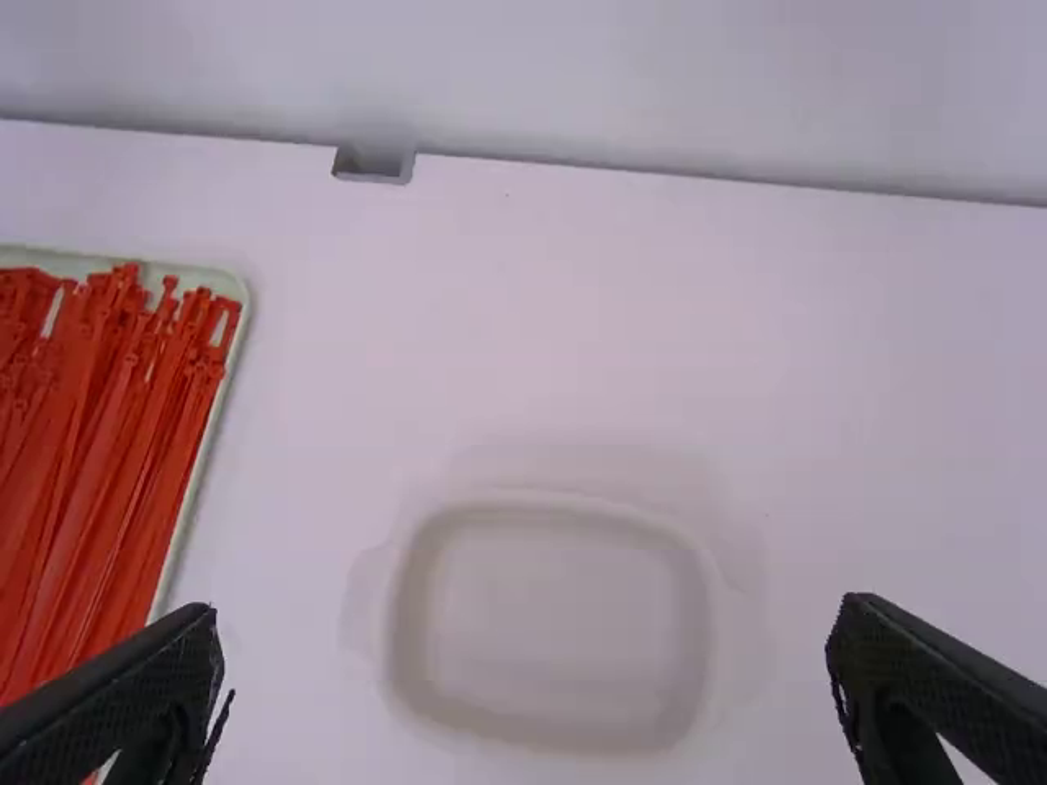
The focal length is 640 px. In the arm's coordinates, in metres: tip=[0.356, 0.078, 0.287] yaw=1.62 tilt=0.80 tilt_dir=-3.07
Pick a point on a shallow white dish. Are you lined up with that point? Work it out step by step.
Shallow white dish: at (557, 630)
Spot straight below the gripper: (543, 633)
Offset right in the image: about 0.008 m
Offset up in the image: about 0.002 m
Image right, in the arm's axes = (cos(yaw), sin(yaw)) = (cos(1.62), sin(1.62)) = (-0.049, 0.999)
Image up, in the arm's axes = (-sin(yaw), cos(yaw)) = (-0.999, -0.049)
Move = offset right * image right + offset up * image up = 0.008 * (-0.049, 0.999) + 0.002 * (-0.999, -0.049) = (-0.002, 0.008) m
Target = tip + move = (0.356, 0.078) + (-0.002, 0.008) = (0.354, 0.086) m
Length of the move = sqrt((-0.002)^2 + 0.008^2) = 0.008 m
Lined up (within 0.02 m)? 0.008 < 0.02, so yes
